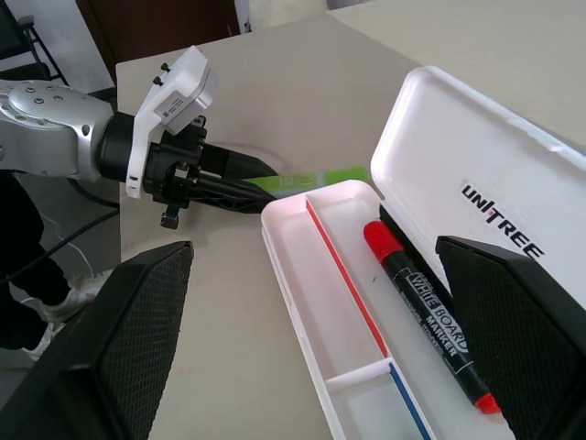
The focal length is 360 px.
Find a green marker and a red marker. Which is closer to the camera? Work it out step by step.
Green marker: at (281, 187), depth: about 30.0 cm
Red marker: at (438, 324), depth: about 18.9 cm
Comparison: 18.9 < 30.0
Closer to the camera: red marker
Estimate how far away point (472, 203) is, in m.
0.190
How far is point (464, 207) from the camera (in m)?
0.194
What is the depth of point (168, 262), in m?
0.084
